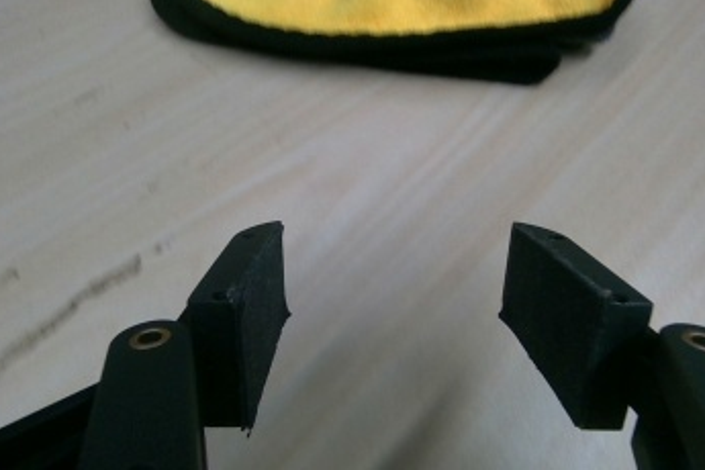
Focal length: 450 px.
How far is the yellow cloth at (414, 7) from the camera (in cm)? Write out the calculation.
True size ≈ 16.3 cm
Edges: (217, 7), (605, 7)
Size in pixels = 605 − 217 = 388 px
Depth = focal length × true size ÷ size in pixels = 450 × 16.3 ÷ 388 = 18.9 cm
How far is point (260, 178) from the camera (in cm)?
15.7
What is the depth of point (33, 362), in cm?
12.3
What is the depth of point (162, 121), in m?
0.171
